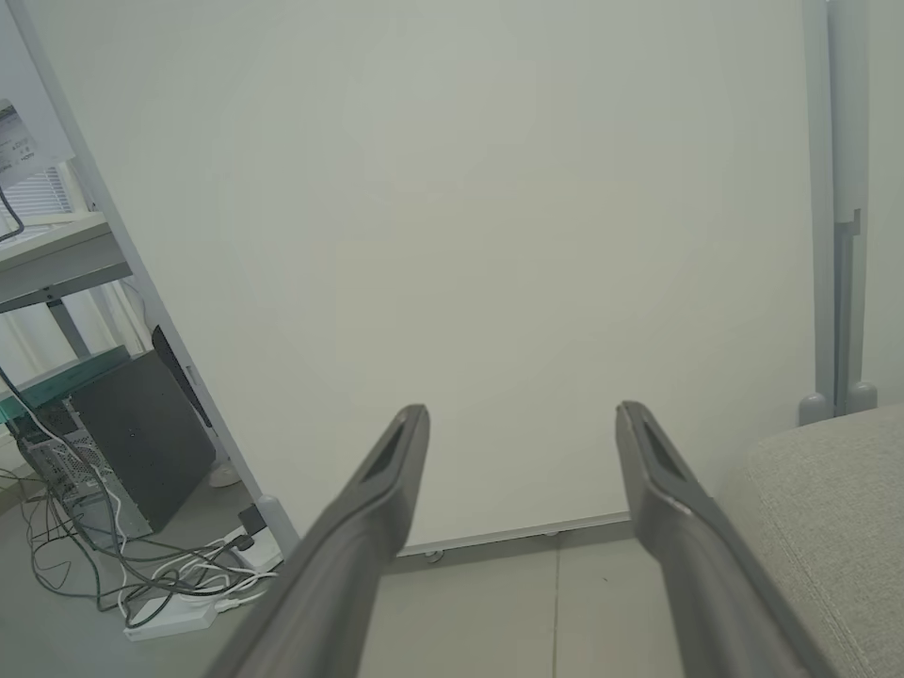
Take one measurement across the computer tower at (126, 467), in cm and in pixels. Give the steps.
Actual size ≈ 45.6 cm
Endpoints: (83, 384), (159, 530)
Size in pixels = sqrt((159 - 83)^2 + (530 - 384)^2) = 165 px
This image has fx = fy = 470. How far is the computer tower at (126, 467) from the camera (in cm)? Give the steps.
Depth = focal length * actual size / size in pixels = 470 * 45.6 / 165 = 129.9 cm
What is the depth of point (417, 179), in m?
0.627
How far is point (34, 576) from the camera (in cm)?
122.3
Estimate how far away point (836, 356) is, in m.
0.690
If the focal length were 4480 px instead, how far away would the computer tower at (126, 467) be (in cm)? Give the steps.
Depth = focal length * actual size / size in pixels = 4480 * 45.6 / 165 = 1238.1 cm
